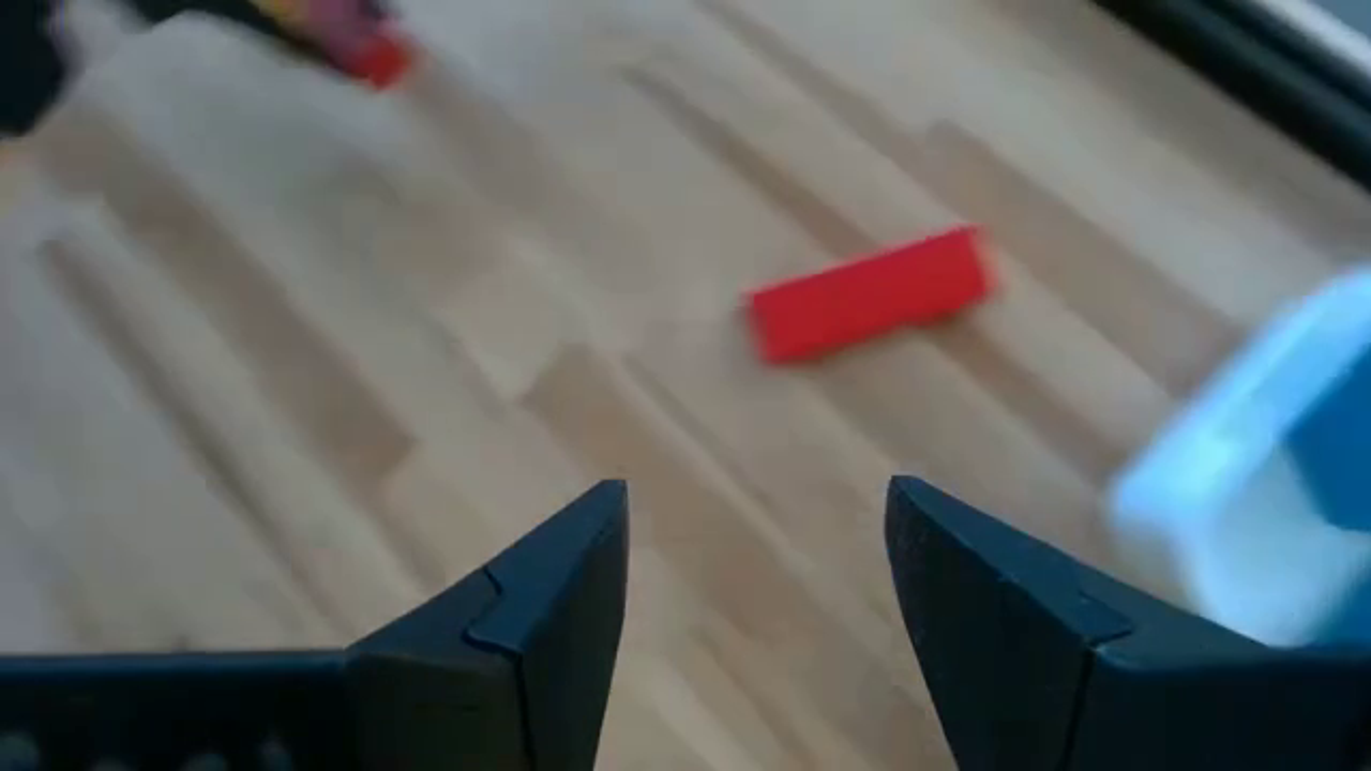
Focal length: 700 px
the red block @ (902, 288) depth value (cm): 26
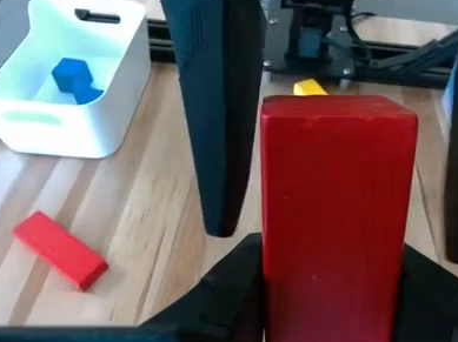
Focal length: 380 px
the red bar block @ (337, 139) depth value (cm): 7
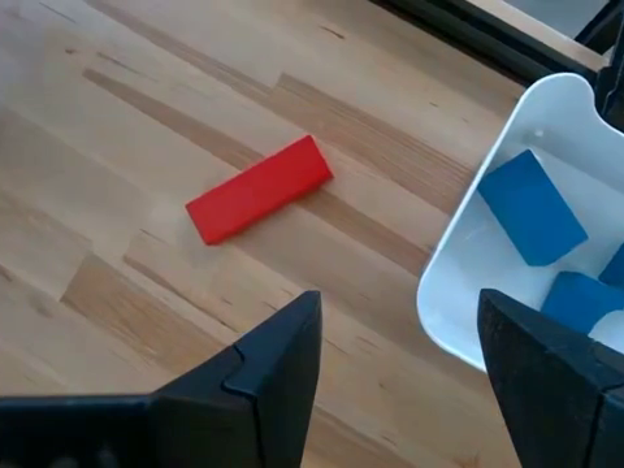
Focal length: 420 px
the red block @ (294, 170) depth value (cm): 26
